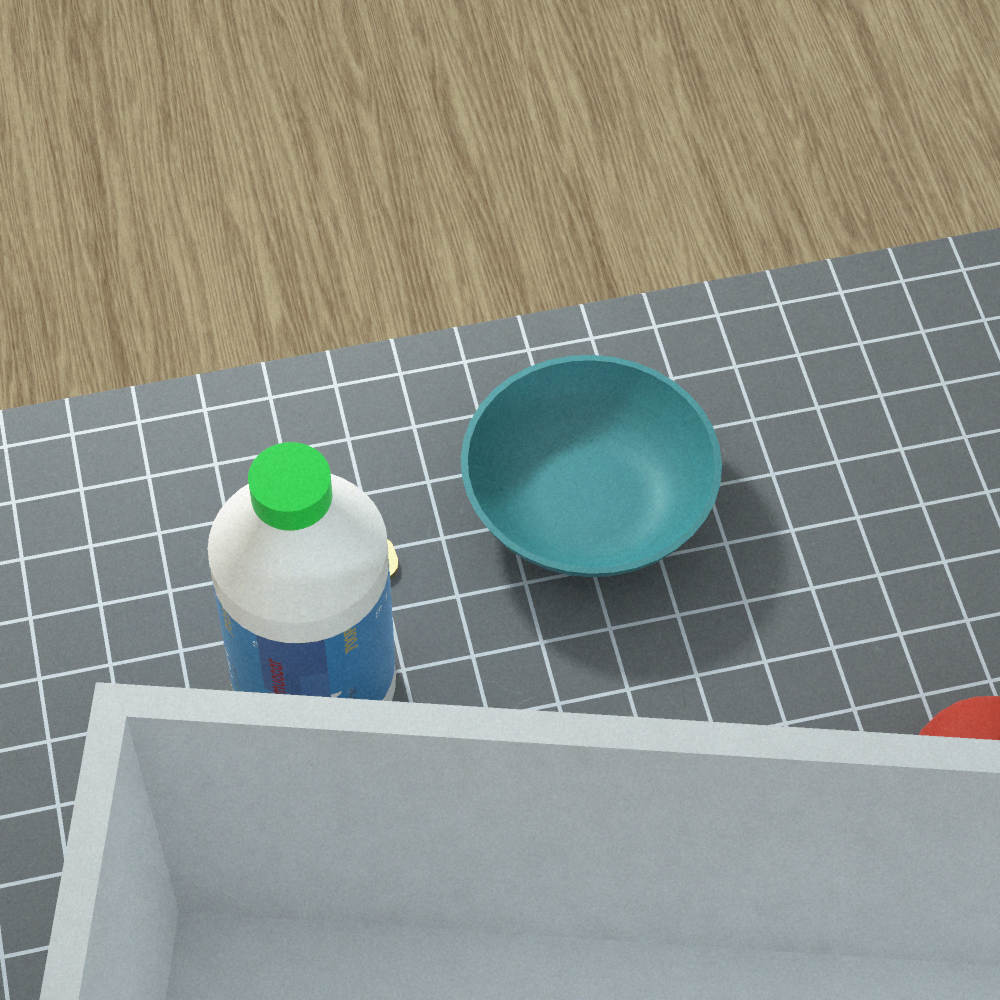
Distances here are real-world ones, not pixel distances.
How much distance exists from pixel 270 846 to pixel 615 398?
0.280 m

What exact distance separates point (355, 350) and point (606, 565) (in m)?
0.164

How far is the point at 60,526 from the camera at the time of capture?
104.8 cm

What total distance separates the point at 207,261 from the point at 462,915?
133.7 centimetres

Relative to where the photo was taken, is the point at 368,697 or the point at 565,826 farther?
the point at 368,697

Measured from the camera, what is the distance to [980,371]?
3.594 ft

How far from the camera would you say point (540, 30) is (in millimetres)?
2346

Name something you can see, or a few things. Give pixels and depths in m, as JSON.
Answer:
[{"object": "bowl", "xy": [591, 465], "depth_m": 1.062}]

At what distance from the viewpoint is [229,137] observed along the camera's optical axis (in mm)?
2271

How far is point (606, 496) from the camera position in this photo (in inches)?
41.47

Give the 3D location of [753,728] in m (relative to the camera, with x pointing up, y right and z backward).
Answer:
(-0.076, 0.085, -0.808)

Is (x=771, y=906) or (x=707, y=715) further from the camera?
(x=707, y=715)

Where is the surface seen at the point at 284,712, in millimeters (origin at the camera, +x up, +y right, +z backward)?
(-71, -72, -810)

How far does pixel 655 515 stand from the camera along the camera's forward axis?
41.24 inches

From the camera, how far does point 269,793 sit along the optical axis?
2.797 ft

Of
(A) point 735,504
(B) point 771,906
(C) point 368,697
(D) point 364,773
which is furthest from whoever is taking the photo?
(A) point 735,504

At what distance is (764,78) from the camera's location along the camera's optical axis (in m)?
2.315

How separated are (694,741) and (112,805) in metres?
0.194
